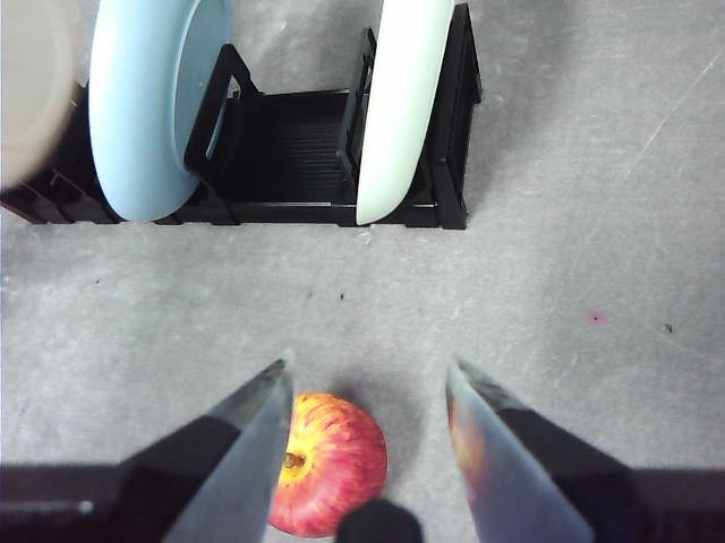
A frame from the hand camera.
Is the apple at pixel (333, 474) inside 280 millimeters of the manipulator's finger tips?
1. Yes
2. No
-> 1. Yes
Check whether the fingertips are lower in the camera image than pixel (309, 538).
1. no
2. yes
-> 1. no
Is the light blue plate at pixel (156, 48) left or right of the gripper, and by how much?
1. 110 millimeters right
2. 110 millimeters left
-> 2. 110 millimeters left
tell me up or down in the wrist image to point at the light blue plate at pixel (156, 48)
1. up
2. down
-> 1. up
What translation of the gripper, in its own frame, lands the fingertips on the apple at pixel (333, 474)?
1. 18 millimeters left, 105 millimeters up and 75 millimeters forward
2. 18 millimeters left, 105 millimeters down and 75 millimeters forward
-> 2. 18 millimeters left, 105 millimeters down and 75 millimeters forward
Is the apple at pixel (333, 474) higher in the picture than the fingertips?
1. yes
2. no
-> 2. no
